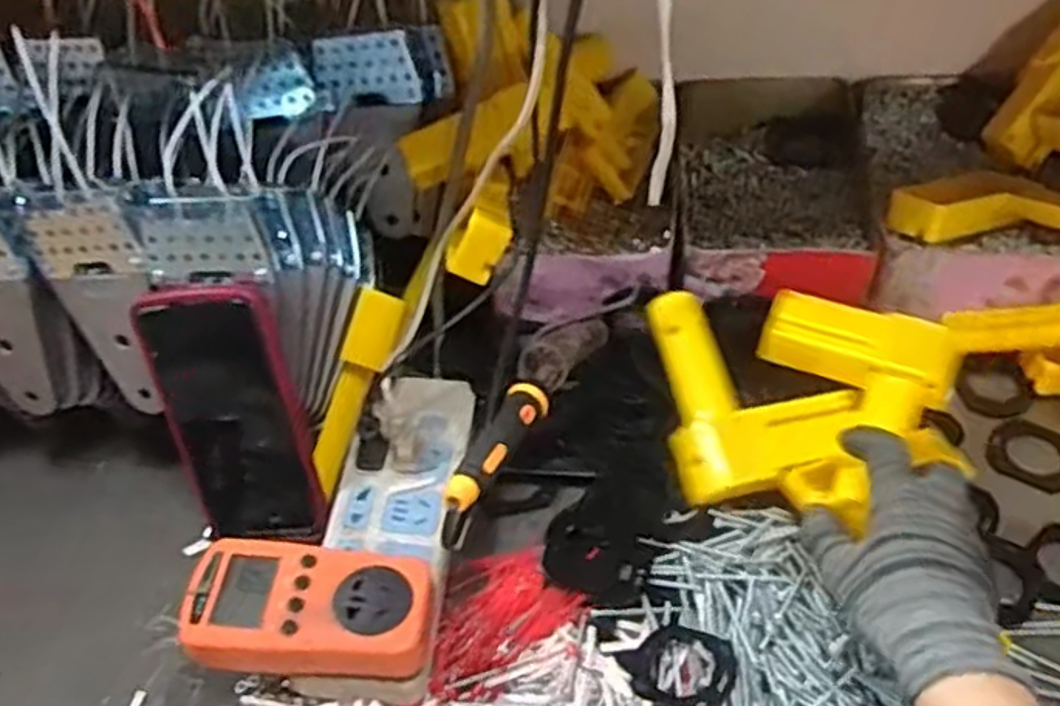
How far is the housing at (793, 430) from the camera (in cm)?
56.7
